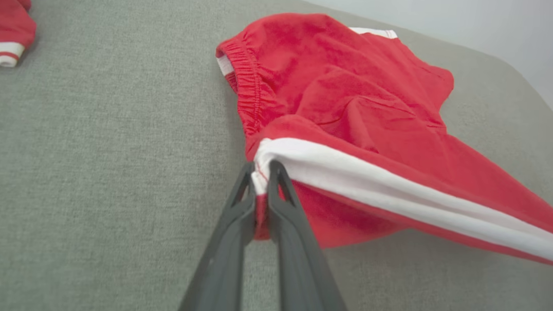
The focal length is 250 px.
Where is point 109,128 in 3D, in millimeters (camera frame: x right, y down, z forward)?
(-112, -18, 161)

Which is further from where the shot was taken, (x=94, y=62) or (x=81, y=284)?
(x=94, y=62)

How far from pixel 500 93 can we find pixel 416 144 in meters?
0.284

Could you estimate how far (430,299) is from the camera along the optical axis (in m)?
0.184

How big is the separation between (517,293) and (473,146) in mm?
142

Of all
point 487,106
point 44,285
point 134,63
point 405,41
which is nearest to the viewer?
point 44,285

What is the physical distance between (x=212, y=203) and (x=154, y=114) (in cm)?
7.8

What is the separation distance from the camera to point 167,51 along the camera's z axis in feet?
0.685

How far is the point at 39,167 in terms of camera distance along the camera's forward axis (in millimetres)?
138

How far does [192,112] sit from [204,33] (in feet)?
0.331

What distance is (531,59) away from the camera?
2.503 feet

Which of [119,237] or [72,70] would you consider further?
[72,70]

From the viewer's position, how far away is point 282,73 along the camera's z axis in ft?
0.714

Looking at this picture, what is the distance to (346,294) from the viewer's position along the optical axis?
16.6 cm

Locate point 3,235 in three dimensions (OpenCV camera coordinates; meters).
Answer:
(-0.144, 0.043, 0.120)

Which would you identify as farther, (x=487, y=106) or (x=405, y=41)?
(x=405, y=41)

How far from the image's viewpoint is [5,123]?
0.142 m

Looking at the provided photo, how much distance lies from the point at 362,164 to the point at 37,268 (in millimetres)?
167

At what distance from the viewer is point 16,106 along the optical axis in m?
0.148

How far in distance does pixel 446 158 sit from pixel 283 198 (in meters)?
0.204

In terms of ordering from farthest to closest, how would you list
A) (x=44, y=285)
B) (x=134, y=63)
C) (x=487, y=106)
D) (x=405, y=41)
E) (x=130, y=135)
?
(x=405, y=41)
(x=487, y=106)
(x=134, y=63)
(x=130, y=135)
(x=44, y=285)

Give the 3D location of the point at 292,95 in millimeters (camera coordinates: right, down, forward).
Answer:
(13, -51, 217)

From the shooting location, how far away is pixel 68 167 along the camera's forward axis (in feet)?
0.469
